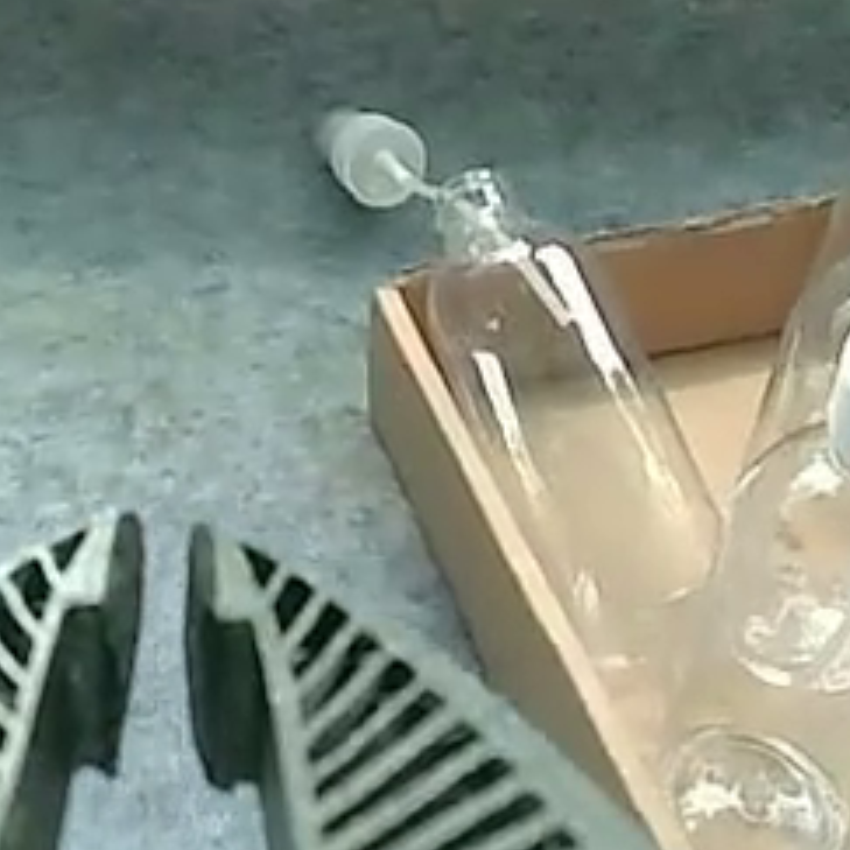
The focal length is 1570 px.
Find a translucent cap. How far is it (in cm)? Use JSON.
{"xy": [372, 148], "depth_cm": 42.1}
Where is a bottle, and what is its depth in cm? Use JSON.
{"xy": [841, 603], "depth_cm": 25.4}
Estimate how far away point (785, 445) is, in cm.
25.8
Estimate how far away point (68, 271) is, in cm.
42.2
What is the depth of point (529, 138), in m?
0.472
